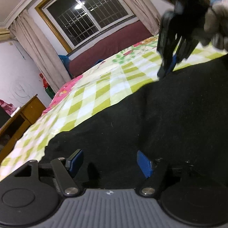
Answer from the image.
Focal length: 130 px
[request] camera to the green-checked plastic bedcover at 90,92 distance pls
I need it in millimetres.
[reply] Somewhere near 454 millimetres.
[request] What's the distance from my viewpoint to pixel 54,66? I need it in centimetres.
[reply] The camera is 215.9 centimetres from pixel 54,66.
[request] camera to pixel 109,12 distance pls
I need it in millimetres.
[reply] Pixel 109,12 sits about 1942 millimetres away.
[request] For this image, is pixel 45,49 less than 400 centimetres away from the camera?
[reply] yes
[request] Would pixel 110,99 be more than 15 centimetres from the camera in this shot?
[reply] yes
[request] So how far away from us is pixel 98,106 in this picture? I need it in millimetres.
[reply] It's 328 millimetres away.
